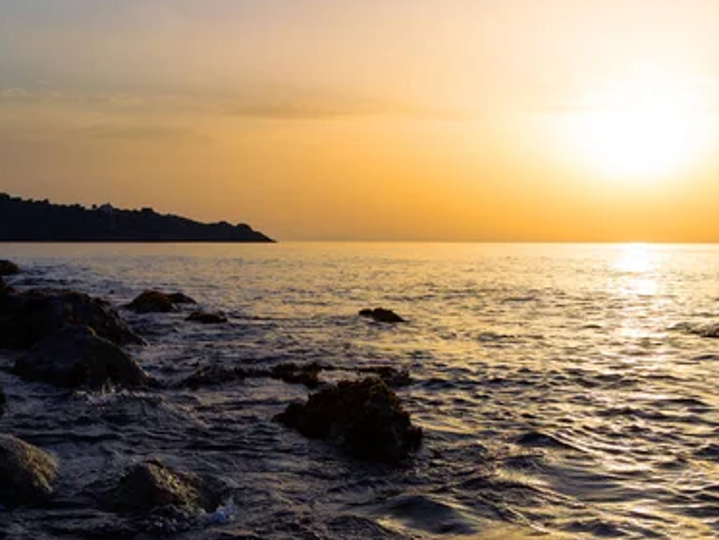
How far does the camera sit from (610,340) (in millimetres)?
29533

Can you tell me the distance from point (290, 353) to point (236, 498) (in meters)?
14.0

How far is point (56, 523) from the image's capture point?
8586 millimetres

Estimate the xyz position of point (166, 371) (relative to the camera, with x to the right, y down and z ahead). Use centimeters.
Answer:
(-482, 254, 1990)

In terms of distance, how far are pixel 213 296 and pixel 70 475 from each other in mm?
37830

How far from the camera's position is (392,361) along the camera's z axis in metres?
22.7

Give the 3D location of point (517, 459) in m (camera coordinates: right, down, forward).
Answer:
(2.30, 2.80, 12.29)

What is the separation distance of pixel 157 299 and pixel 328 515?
29494 millimetres

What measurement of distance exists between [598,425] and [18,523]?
10.4m

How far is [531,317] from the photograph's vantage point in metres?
37.8

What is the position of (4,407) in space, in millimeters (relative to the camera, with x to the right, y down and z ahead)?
(-6466, 2527, 14252)

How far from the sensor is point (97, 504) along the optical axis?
9262 mm

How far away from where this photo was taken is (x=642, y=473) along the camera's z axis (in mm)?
11890

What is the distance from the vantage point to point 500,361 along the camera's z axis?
76.1 feet

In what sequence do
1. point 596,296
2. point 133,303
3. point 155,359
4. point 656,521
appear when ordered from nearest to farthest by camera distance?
point 656,521 < point 155,359 < point 133,303 < point 596,296

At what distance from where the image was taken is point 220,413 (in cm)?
1524

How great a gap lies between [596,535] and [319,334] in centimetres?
2053

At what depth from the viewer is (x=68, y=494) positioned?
9627 millimetres

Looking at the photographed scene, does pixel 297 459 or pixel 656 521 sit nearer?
pixel 656 521

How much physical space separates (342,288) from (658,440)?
43.7 meters

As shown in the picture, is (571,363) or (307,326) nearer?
(571,363)

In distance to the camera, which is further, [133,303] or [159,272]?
[159,272]

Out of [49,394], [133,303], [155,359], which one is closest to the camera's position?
[49,394]
